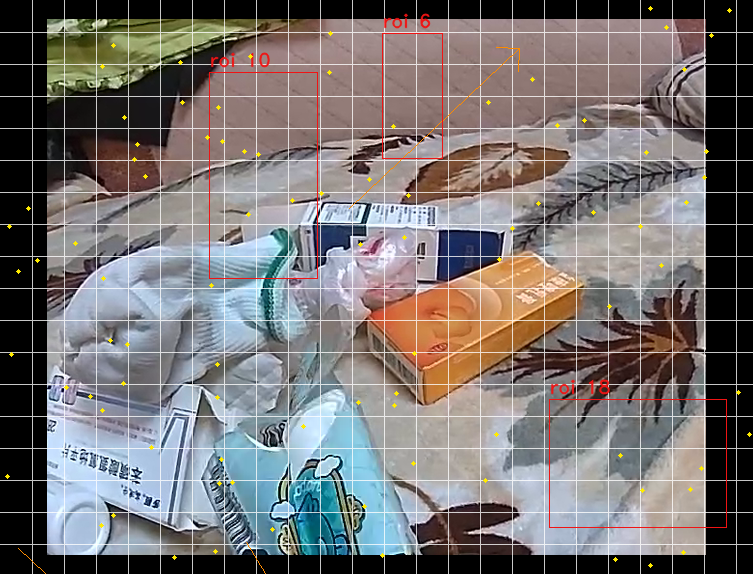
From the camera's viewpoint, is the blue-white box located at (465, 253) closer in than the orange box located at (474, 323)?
no
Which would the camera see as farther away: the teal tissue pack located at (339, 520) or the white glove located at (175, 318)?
the white glove
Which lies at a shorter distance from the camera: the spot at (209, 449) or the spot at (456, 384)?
the spot at (209, 449)
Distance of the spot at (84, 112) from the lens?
around 58.0 centimetres
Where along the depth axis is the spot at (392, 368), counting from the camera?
around 26.9 centimetres
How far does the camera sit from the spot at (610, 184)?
around 42.7 centimetres
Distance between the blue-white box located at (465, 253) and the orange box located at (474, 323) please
around 6.4 centimetres
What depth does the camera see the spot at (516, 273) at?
around 29.5 centimetres
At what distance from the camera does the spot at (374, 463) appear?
around 12.8 centimetres
